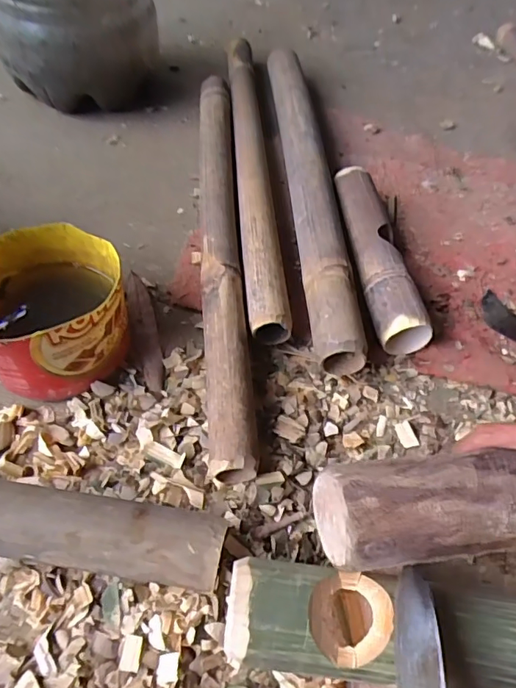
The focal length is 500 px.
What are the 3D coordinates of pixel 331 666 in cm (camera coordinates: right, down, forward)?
(4.7, 20.8, 32.5)

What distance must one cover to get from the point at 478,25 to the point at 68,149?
90.4 cm

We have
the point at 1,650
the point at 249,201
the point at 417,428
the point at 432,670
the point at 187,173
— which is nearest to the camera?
the point at 432,670

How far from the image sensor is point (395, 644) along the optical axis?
323 mm

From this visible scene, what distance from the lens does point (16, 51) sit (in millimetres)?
707

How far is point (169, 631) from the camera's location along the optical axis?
1.262ft

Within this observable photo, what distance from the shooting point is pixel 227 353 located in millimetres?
484

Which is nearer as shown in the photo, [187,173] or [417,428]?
[417,428]

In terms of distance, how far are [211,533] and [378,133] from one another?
684mm

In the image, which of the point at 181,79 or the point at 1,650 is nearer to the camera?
the point at 1,650

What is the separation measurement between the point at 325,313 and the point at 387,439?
5.58 inches

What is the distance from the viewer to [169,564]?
14.36 inches

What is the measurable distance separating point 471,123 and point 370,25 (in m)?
0.38

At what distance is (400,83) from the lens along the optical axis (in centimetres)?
92.5

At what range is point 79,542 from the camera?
368 millimetres

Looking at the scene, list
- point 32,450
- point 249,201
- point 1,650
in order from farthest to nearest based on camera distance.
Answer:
point 249,201
point 32,450
point 1,650

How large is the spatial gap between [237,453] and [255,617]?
0.439 ft

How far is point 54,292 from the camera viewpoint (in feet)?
1.79

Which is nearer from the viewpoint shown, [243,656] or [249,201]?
[243,656]

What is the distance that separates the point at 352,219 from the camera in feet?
2.00

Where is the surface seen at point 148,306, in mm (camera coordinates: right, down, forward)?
(-126, -43, 576)

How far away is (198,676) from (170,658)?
2.5 centimetres

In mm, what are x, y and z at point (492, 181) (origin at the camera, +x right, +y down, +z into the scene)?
(350, -243, 751)
